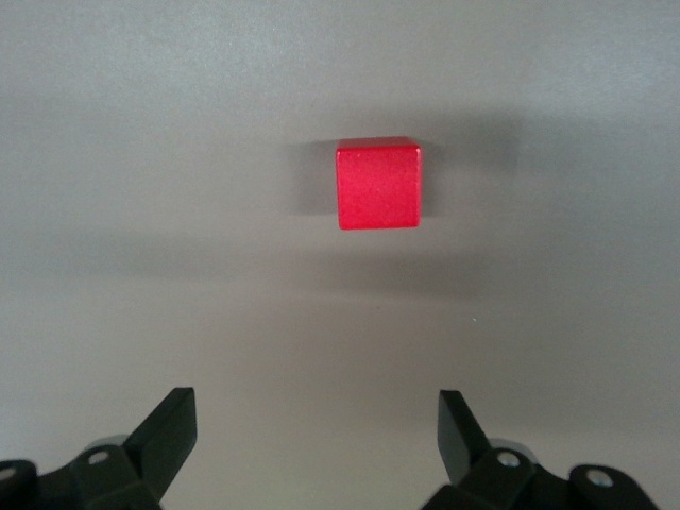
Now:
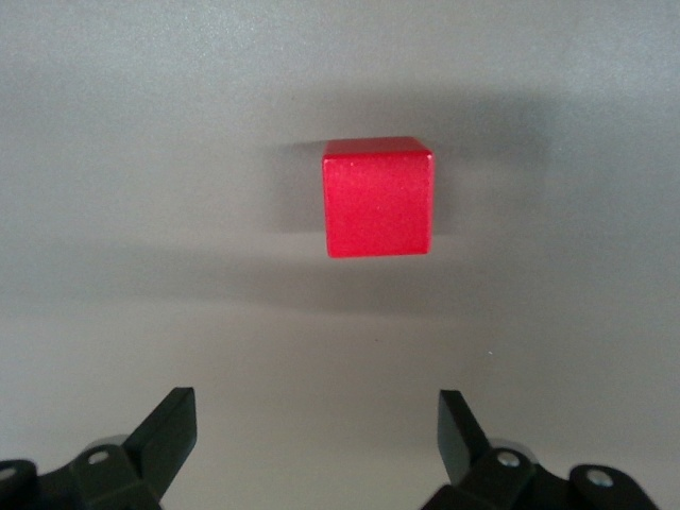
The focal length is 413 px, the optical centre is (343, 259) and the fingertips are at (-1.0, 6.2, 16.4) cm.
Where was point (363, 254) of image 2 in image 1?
[367, 226]
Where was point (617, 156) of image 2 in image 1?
[574, 153]
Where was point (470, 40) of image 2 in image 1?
[451, 61]
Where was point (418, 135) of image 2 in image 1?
[410, 135]
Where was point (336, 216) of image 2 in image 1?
[346, 196]
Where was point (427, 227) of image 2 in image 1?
[417, 205]
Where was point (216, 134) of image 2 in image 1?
[250, 134]
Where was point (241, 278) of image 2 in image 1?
[259, 258]
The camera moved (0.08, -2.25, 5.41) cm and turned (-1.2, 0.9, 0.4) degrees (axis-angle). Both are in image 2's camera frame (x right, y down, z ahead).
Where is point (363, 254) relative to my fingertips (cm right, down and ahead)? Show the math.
In image 1: (367, 226)
Lens distortion: small
Without the rotation = (367, 226) rotated by (1.2, -0.9, -0.4) degrees = (360, 217)
Shift in y = 217 − 254 = -37 px
Pixels from centre = 217 − 259 = -42 px
Depth = (focal length × move down − pixels from centre × move ahead) ÷ shift = (413 × (-2.25) − (-42) × 5.41) ÷ (-37) = (-929.25 − (-227.22)) ÷ (-37) = -702.03 ÷ (-37) = 19.0 cm
Right of the camera = (x − centre x) × depth ÷ focal length = (363 − 343) × 19.0 ÷ 413 = 0.9 cm
Down from the camera = (y − centre y) × depth ÷ focal length = (254 − 259) × 19.0 ÷ 413 = -0.2 cm
From the fingertips = (right, down, depth) − fingertips = (0.9, -0.2, 19.0) − (-1.0, 6.2, 16.4) = (1.9, -6.4, 2.6) cm
Between the fingers? no
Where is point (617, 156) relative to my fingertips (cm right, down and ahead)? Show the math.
In image 1: (574, 153)
Lens distortion: small
Without the rotation = (574, 153) rotated by (1.2, -0.9, -0.4) degrees = (566, 143)
Shift in x = 566 − 617 = -51 px
Pixels from centre = 566 − 343 = 223 px
Depth = (focal length × move right − pixels from centre × move ahead) ÷ shift = (413 × 0.08 − 223 × 5.41) ÷ (-51) = (33.04 − 1206.43) ÷ (-51) = -1173.39 ÷ (-51) = 23.0 cm
Right of the camera ≈ 15.5 cm
Down from the camera ≈ -5.8 cm
From the fingertips = (right, down, depth) − fingertips = (15.5, -5.8, 23.0) − (-1.0, 6.2, 16.4) = (16.5, -12.0, 6.6) cm
Between the fingers? no
